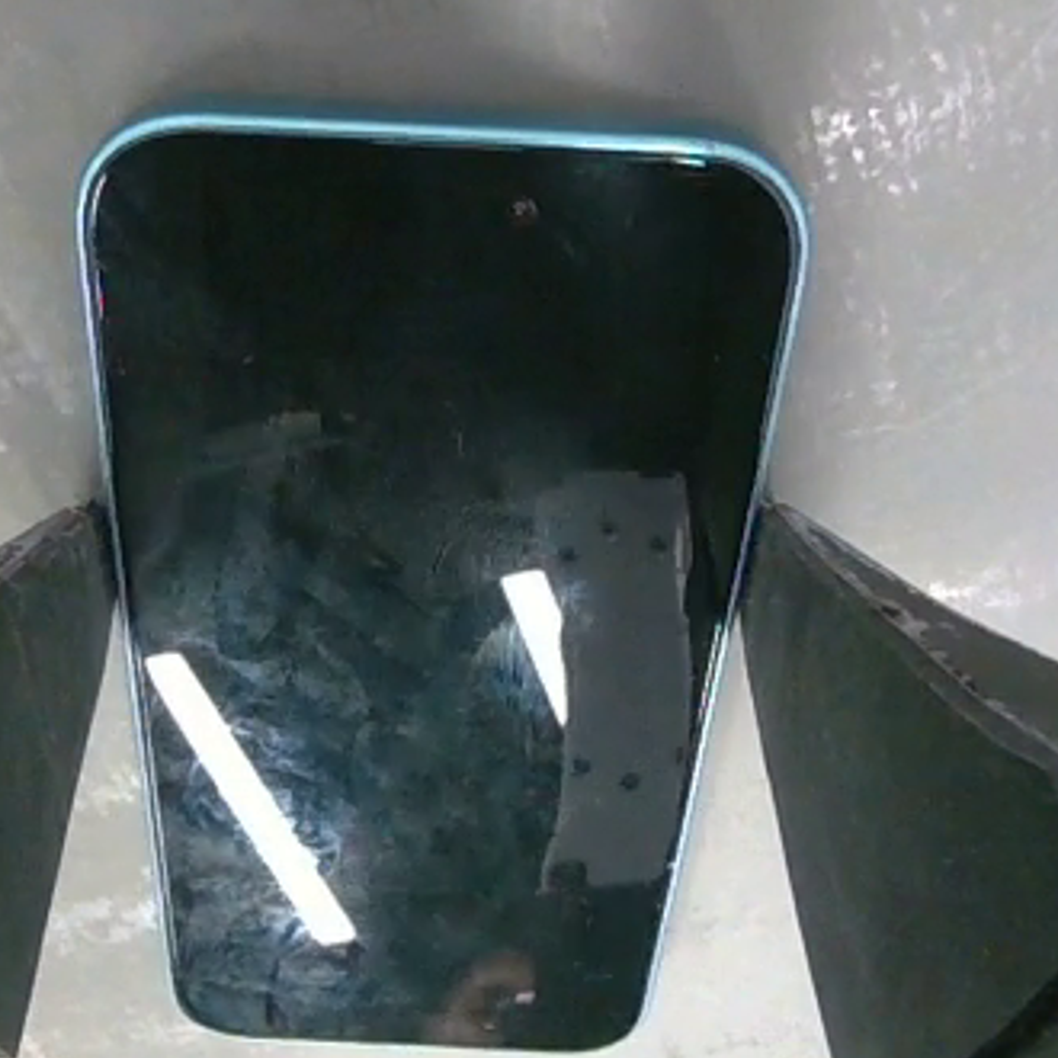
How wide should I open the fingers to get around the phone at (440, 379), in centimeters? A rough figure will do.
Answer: 7 centimeters.
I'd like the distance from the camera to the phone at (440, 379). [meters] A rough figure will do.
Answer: 0.13 meters.
